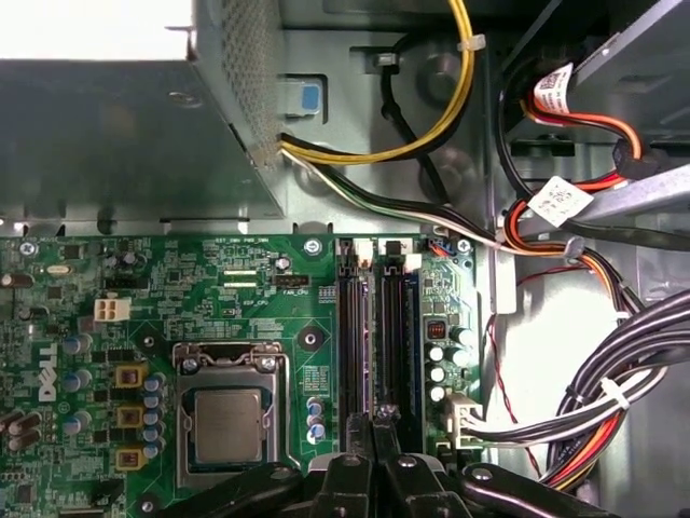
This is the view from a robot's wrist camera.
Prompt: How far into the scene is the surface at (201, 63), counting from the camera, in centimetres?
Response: 6.7

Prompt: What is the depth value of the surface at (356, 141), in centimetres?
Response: 21.8

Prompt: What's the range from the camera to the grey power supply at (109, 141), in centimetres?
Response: 9.7

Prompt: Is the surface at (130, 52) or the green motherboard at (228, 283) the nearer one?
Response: surface at (130, 52)

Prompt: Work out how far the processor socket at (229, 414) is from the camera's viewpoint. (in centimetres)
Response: 19.3

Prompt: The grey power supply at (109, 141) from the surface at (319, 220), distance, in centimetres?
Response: 12.4

